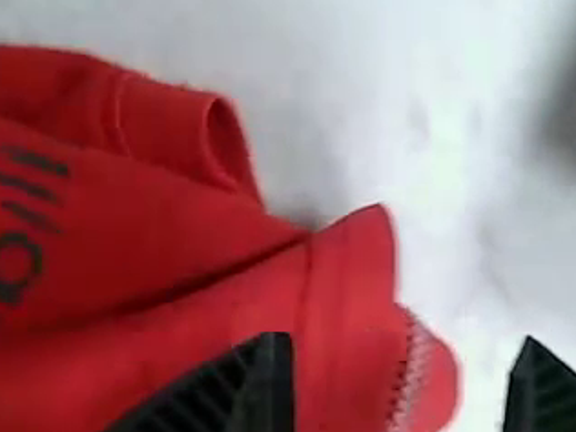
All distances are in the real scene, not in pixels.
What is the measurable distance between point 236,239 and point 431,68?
0.055m

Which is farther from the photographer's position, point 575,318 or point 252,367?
point 575,318

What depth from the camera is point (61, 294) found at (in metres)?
0.169

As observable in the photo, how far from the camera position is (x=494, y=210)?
182 millimetres

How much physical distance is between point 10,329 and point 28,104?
0.047 m

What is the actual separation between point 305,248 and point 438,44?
52 mm

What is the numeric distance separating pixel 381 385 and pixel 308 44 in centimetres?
7.4

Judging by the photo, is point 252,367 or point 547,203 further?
point 547,203

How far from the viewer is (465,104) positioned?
178mm

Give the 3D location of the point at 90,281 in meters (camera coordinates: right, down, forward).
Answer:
(-0.040, 0.013, 0.168)

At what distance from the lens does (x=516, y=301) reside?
187 mm

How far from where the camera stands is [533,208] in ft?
0.596

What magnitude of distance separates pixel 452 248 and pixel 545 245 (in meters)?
0.021

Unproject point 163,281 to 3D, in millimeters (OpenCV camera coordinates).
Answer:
(-25, 13, 168)

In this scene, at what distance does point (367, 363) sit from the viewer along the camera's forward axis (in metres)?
0.175

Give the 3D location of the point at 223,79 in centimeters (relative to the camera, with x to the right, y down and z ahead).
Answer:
(-1.4, -3.0, 18.0)

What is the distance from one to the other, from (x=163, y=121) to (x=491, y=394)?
3.86 inches

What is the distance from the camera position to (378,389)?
0.175 metres

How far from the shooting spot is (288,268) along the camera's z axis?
0.170m

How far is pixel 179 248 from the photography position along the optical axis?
167 millimetres
